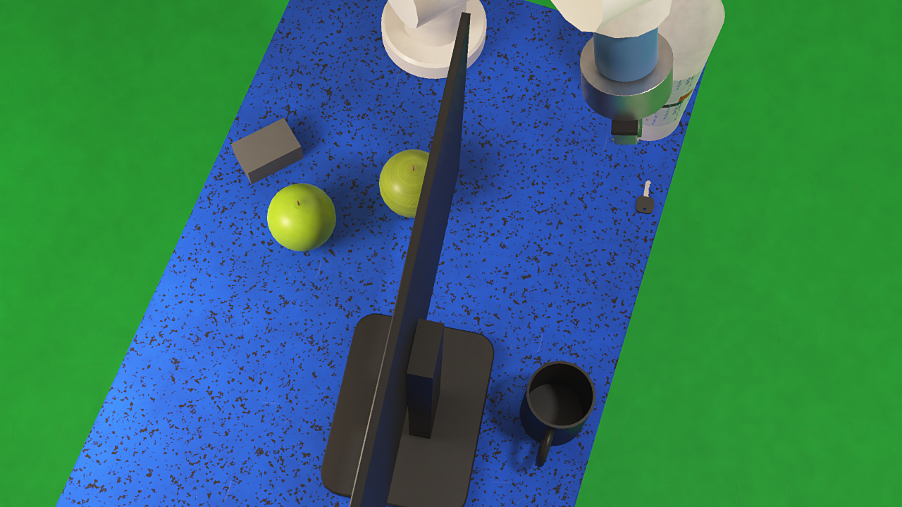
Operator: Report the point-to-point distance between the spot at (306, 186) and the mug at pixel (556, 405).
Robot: About 0.39 m.
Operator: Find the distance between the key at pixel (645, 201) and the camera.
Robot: About 1.45 m.
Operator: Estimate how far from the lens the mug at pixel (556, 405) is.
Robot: About 1.35 m.
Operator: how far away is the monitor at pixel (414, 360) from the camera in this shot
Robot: About 1.08 m.
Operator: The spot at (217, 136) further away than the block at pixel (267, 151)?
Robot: Yes.
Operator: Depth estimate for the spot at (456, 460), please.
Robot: About 1.32 m.
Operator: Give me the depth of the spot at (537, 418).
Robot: About 1.26 m.
